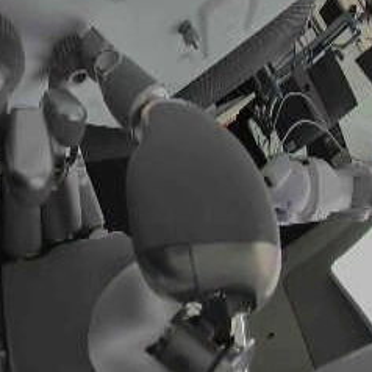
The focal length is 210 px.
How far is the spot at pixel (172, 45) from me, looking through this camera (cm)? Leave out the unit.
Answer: 18.3
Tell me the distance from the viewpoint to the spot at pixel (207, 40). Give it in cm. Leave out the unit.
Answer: 20.0
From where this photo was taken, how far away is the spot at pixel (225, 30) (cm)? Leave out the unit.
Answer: 20.5
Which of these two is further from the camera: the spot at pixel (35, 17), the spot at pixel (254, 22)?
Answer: spot at pixel (254, 22)
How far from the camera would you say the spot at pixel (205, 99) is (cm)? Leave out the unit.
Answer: 54.4
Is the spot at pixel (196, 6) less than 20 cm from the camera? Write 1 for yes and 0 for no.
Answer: 1
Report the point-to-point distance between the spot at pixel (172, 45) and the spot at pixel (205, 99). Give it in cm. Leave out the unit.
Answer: 37.3
